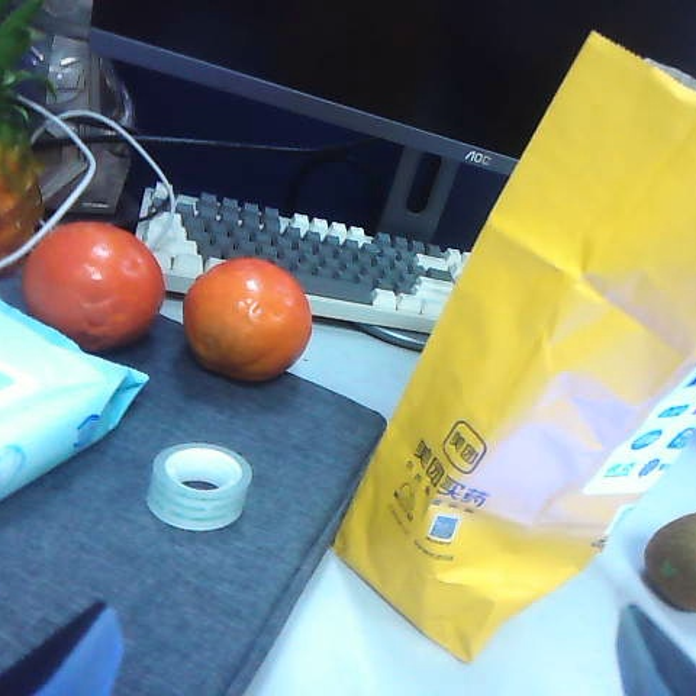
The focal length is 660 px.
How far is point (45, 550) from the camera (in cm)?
27.9
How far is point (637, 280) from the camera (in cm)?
23.7
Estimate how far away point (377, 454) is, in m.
0.329
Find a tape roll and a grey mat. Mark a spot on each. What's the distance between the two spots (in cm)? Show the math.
Tape roll: at (200, 486), depth: about 33.3 cm
Grey mat: at (171, 582), depth: about 28.6 cm
Difference in the image plane: about 3.2 cm
Depth difference = 33.3 - 28.6 = 4.7 cm
Distance = sqrt(difference in the image plane^2 + depth difference^2) = sqrt(3.2^2 + 4.7^2) = 5.7 cm
